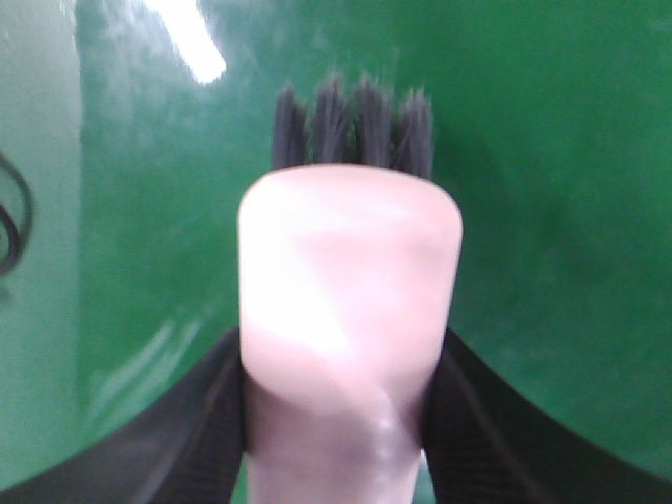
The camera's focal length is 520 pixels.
Looking at this photo, what's the depth of point (403, 35) in centimetres?
=> Approx. 17.9 cm.
From the camera's point of view, is point (250, 108) or point (336, 428) farther away?
=> Point (250, 108).
Quick one: depth of point (400, 321) in centimetres?
=> Approx. 9.3 cm.
Camera-to-point (588, 169) range in centimetres?
=> Approx. 19.2 cm.
How much distance separates the camera from point (632, 327) in centimetres?
=> Approx. 21.2 cm.
